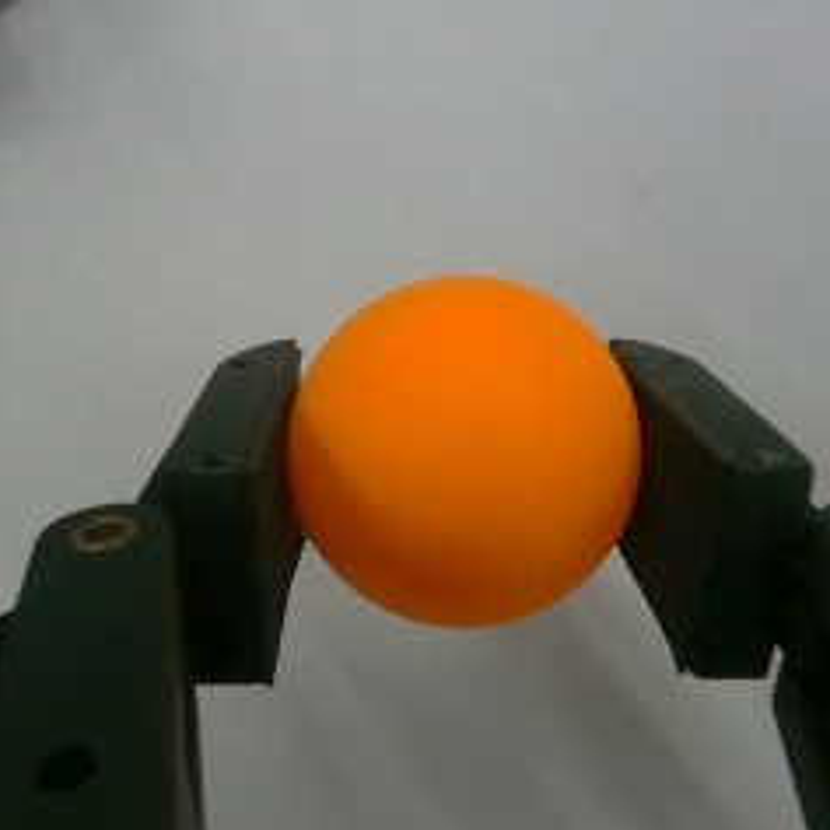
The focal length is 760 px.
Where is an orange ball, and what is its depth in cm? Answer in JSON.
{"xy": [464, 446], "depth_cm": 7.5}
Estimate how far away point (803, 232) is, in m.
0.158
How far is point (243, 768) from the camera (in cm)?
14.0
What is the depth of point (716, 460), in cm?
7.3
